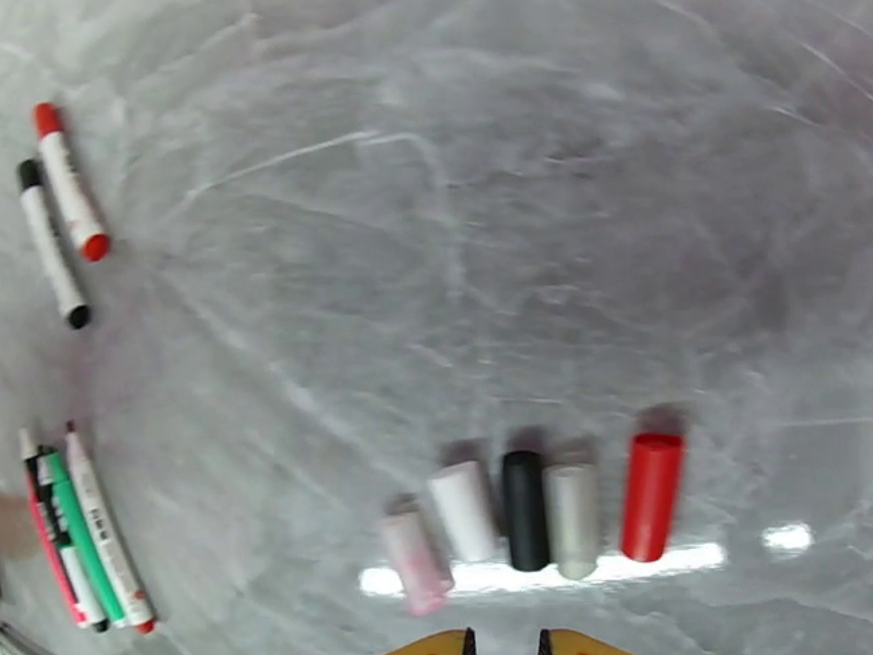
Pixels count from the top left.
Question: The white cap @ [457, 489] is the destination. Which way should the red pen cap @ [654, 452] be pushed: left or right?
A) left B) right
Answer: A

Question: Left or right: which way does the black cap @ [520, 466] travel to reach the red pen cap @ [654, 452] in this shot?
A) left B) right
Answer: B

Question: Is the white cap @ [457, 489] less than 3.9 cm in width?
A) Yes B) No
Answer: A

